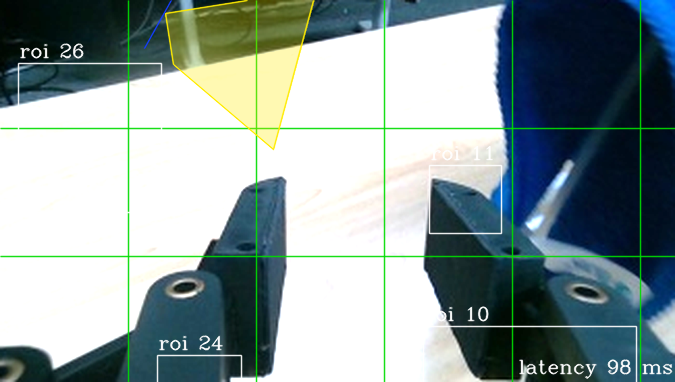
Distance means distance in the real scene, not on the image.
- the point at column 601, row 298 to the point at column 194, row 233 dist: 21.1 centimetres
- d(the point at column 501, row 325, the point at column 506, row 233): 1.6 centimetres
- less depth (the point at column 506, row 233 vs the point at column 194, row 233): the point at column 506, row 233
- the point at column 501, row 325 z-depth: 7.5 centimetres
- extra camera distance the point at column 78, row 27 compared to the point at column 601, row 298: 125.0 centimetres
